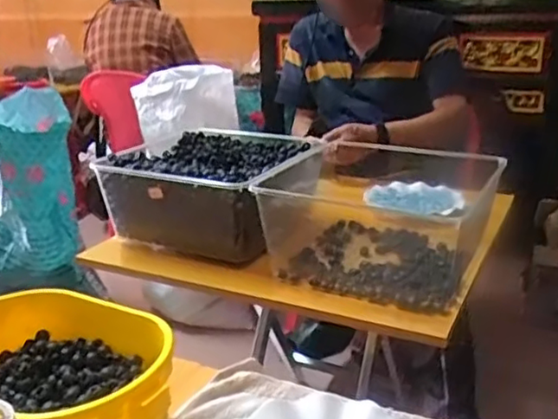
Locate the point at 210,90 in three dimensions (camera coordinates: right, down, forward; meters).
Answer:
(-0.177, -0.308, 1.570)

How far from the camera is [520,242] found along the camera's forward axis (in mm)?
1892

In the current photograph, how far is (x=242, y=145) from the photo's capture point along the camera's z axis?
1.134 meters

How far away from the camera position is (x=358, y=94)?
1.707 m

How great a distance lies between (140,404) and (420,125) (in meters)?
1.105

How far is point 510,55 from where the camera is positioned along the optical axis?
5.623 feet

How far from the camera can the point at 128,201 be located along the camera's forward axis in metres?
0.981

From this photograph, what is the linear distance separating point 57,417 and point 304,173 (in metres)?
0.934

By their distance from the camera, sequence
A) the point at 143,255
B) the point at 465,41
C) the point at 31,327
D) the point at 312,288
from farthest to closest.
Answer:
the point at 465,41, the point at 143,255, the point at 312,288, the point at 31,327

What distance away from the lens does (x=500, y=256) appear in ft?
6.231

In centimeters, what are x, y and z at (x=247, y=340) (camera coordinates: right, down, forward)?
(-8.6, 36.2, 167.5)

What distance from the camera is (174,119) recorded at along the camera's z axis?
151.8 centimetres

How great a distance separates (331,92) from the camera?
1720 millimetres

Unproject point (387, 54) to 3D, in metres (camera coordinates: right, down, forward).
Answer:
(0.324, -0.466, 1.816)

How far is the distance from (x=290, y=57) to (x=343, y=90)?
0.173m

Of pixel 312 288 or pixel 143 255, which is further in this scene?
pixel 143 255

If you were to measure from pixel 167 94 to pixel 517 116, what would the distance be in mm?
1038

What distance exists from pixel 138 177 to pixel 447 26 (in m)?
1.168

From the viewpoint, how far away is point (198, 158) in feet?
3.657

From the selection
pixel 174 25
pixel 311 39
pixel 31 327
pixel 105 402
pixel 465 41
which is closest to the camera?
pixel 105 402

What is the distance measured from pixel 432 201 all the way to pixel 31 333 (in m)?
0.778

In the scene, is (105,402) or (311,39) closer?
(105,402)

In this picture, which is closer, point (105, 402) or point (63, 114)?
point (105, 402)
